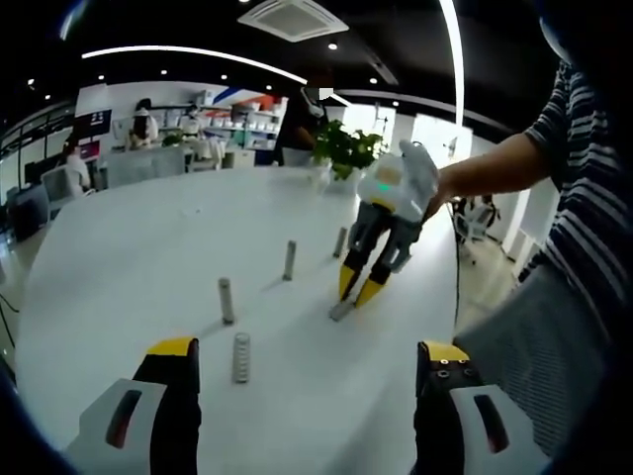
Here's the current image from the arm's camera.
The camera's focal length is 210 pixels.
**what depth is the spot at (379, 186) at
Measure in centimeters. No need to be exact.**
Close to 18 cm.

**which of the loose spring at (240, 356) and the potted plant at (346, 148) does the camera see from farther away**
I'd go with the potted plant.

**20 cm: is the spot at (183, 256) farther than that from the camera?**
yes

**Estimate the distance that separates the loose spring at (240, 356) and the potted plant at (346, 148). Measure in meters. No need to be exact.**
Around 0.86 m.

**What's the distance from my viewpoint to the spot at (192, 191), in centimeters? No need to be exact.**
64 cm.

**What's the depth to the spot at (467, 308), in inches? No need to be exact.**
Roughly 65 in from the viewpoint.

